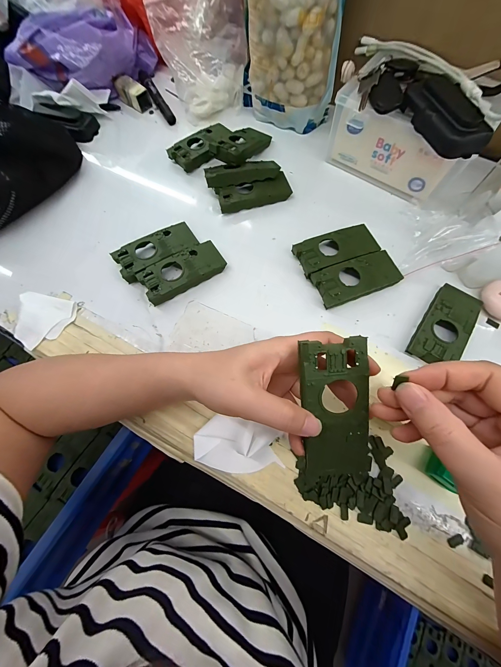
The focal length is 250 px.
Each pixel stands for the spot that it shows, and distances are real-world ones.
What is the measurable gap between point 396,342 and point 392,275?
8.5 cm

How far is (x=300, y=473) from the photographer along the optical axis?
253 mm

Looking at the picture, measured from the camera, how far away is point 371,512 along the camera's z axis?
0.783 feet

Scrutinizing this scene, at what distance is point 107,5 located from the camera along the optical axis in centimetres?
40.8

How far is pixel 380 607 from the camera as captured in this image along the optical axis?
702 mm

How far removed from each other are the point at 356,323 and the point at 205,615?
31.1 centimetres

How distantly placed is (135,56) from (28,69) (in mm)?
171

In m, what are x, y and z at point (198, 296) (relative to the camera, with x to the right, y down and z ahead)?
(-0.066, -0.047, 0.324)

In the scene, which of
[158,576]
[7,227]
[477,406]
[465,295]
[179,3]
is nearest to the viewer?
[477,406]

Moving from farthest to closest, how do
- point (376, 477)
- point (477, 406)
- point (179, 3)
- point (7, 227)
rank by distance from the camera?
1. point (179, 3)
2. point (7, 227)
3. point (376, 477)
4. point (477, 406)

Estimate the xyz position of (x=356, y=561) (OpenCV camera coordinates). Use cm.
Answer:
(9.5, 20.7, 23.0)

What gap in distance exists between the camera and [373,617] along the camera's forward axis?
0.706m

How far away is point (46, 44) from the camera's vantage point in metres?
0.378

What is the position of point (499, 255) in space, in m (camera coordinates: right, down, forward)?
(0.269, -0.085, 0.275)

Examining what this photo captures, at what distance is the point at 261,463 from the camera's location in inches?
10.09

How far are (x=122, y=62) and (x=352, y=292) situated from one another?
533 mm

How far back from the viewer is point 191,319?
31.2 cm

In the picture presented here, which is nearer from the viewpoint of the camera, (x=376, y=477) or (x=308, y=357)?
(x=308, y=357)

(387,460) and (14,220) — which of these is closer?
(387,460)

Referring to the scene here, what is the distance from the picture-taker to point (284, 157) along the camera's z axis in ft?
1.314

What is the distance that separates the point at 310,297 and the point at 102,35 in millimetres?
500

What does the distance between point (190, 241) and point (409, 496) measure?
1.220 feet

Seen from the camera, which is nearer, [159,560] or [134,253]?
[159,560]
